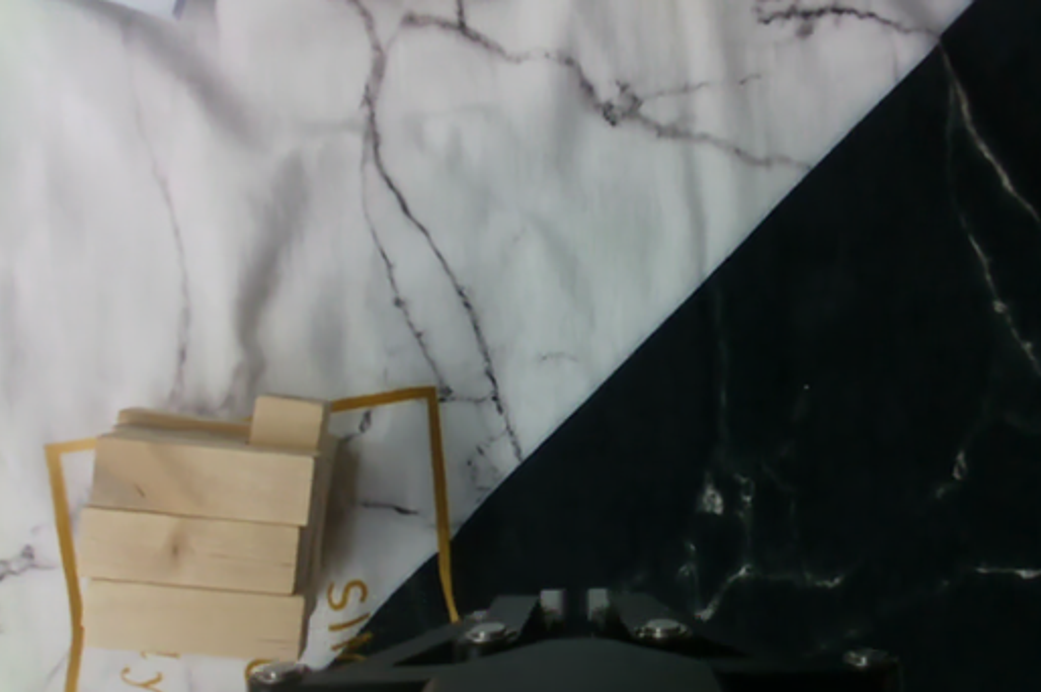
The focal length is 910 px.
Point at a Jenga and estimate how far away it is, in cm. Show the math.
Position in the image: (203, 516)
Edges: (192, 653), (212, 421)
Apparent span = √((212 − 192)² + (653 − 421)²) = 233 px
Real span ≈ 8.5 cm
Distance from the camera = focal length × real span ÷ apparent span = 910 × 8.5 ÷ 233 = 33.2 cm
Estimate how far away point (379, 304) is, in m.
0.414
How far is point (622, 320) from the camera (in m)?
0.423
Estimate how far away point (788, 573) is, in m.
0.435
